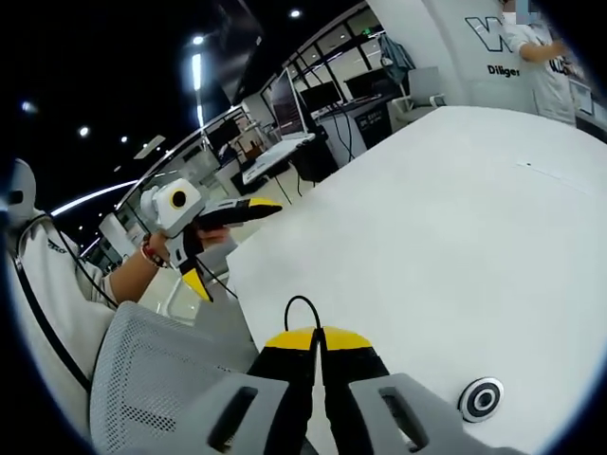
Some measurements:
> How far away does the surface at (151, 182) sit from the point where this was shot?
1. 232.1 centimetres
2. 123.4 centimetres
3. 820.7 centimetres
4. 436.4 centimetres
4.
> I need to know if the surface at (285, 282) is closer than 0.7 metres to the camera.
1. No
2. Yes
2.
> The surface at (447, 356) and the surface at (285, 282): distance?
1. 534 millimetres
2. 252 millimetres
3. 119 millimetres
2.
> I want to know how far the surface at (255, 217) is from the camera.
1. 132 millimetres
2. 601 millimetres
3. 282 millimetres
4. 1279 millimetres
3.
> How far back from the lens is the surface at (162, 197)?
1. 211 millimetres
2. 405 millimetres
1.
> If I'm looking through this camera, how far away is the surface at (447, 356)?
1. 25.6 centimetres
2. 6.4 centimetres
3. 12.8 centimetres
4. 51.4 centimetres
3.
